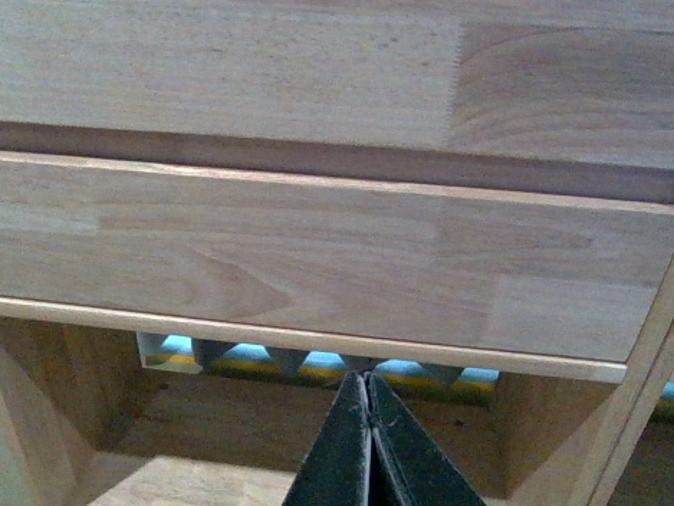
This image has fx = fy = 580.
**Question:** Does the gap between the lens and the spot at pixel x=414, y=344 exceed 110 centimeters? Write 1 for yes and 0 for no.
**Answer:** 0

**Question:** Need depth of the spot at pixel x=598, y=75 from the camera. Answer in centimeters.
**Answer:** roughly 34.4 centimeters

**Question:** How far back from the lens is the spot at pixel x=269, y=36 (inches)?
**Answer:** roughly 13.8 inches

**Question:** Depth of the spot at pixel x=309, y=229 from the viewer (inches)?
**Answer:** roughly 16.3 inches

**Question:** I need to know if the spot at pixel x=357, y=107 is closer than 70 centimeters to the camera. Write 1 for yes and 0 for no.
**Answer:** 1

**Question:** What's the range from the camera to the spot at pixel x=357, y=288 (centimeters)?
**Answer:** roughly 43.7 centimeters

